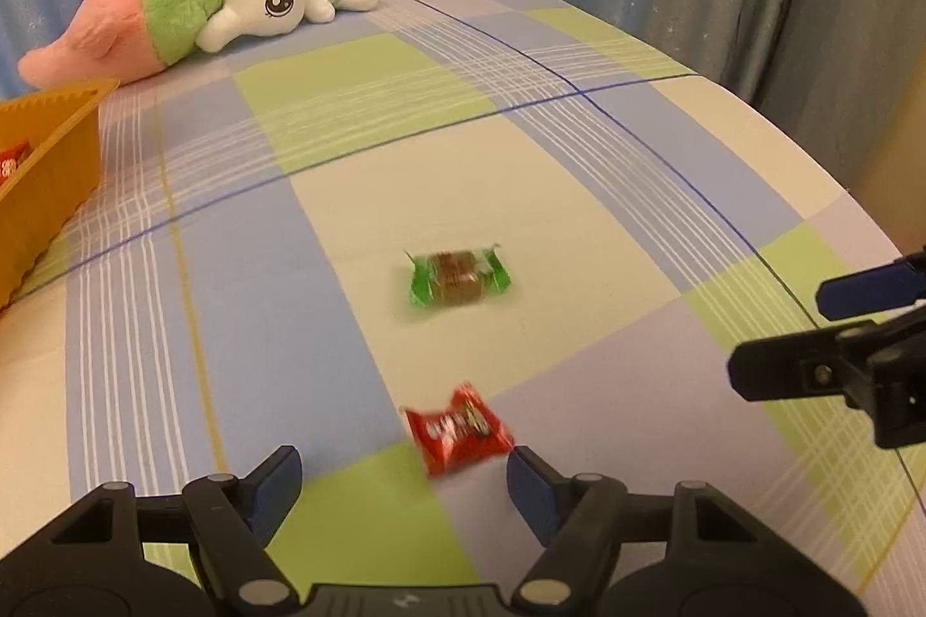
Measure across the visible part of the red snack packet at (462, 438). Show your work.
True span ≈ 2.3 cm
Opposite edges: (448, 403), (474, 464)
Apparent span = √((474 − 448)² + (464 − 403)²) = 66 px
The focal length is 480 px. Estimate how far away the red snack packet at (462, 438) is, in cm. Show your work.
Distance = focal length × true span ÷ apparent span = 480 × 2.3 ÷ 66 = 16.7 cm
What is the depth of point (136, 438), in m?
0.176
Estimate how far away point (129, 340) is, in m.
0.203
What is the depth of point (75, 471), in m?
0.167
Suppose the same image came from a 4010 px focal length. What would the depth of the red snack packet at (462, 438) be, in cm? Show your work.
Distance = focal length × true span ÷ apparent span = 4010 × 2.3 ÷ 66 = 139.7 cm
